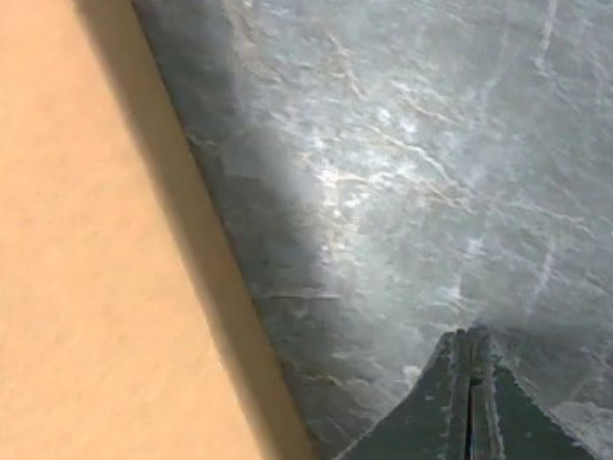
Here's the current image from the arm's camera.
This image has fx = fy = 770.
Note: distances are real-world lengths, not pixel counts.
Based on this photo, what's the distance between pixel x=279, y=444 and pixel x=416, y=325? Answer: about 0.04 metres
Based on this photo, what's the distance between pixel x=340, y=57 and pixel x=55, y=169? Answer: about 0.06 metres
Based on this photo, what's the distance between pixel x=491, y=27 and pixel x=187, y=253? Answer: about 0.07 metres
